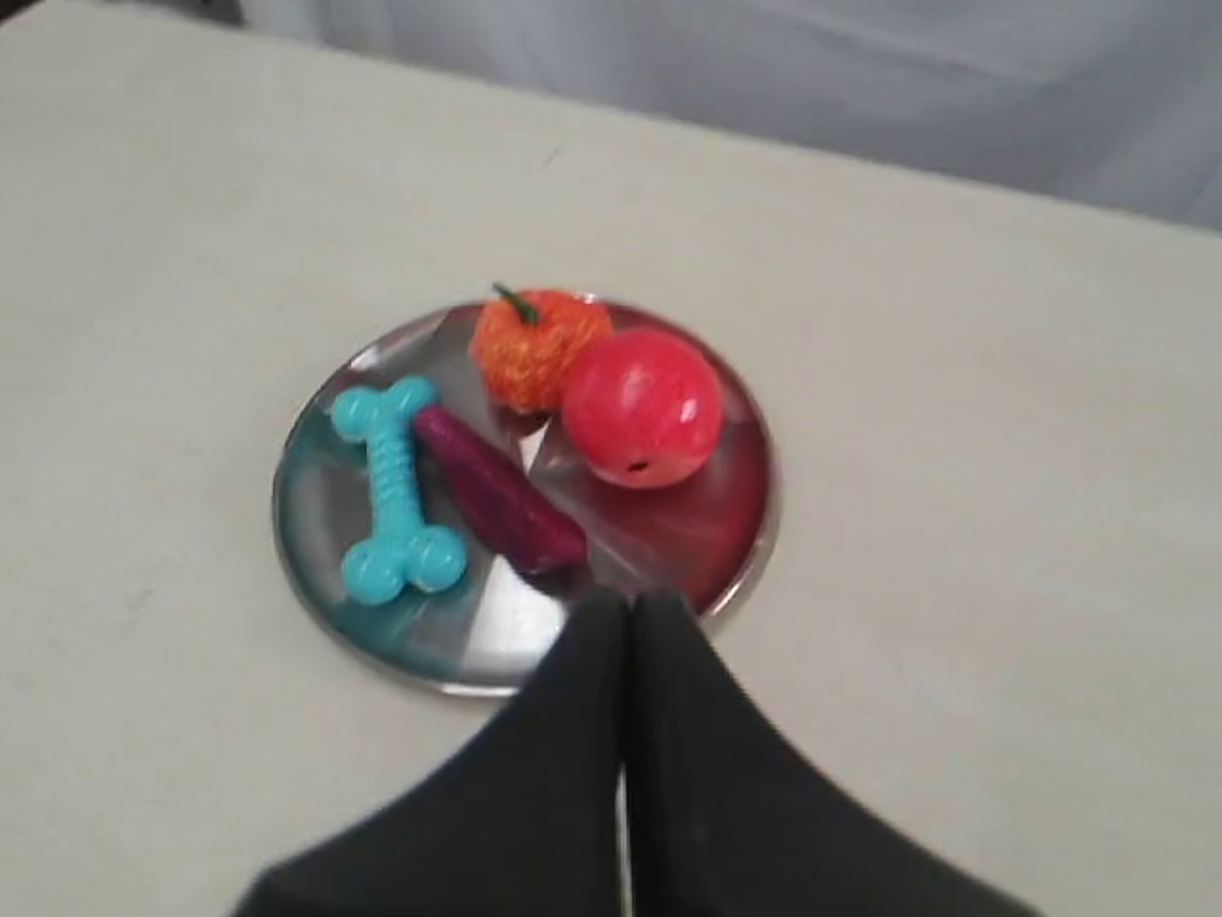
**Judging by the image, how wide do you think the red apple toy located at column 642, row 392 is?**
about 0.080 metres

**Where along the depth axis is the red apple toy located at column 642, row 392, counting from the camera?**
about 0.448 metres

